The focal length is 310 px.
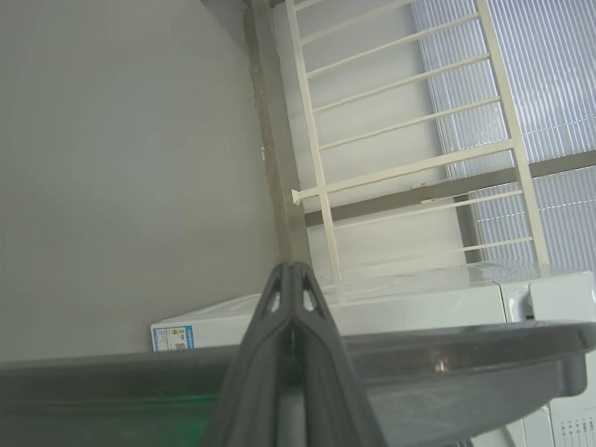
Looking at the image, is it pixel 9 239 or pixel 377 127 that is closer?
pixel 9 239

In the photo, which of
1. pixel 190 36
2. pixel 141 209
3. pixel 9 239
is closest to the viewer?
pixel 9 239

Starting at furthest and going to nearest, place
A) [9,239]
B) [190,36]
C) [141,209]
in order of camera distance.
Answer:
[190,36], [141,209], [9,239]

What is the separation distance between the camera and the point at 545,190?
1049 millimetres

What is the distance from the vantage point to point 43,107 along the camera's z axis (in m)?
0.534

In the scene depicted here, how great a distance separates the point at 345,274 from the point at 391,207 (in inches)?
12.86

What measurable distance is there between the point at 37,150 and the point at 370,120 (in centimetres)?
104.4

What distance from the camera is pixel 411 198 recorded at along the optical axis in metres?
1.175

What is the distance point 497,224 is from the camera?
3.544 feet

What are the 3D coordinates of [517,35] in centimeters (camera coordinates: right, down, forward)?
(80.8, -69.5, 106.1)

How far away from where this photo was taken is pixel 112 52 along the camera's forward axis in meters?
0.695

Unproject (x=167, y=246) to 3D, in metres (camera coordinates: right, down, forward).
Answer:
(-0.321, 0.059, 0.748)

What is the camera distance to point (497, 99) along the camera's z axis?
106.3 cm

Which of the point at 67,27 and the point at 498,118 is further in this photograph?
the point at 498,118

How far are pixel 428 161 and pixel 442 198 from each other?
15.3 cm

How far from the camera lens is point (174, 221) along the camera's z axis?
77.9cm

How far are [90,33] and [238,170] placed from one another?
0.550 meters

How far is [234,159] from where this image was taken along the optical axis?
1067 mm

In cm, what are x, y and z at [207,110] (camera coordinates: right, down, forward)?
(-29.6, -36.9, 98.0)

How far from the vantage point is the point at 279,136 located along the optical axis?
1.247m

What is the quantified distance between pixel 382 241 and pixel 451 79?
2.186ft

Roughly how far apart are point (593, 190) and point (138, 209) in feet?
4.652

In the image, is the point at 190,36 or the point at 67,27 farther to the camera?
the point at 190,36
